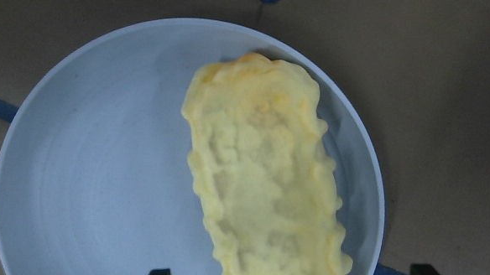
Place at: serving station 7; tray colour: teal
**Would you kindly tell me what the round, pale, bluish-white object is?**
It looks like a plate or shallow dish.

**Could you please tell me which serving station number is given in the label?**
Serving station 7

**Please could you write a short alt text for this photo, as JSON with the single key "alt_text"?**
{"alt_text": "A long, pale yellow item with wavy edges, resembling a pastry, on a round bluish-white plate"}

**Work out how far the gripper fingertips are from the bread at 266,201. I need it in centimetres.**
3 cm.

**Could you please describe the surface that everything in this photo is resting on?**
It is a dark, brownish surface with a few small patches of blue showing.

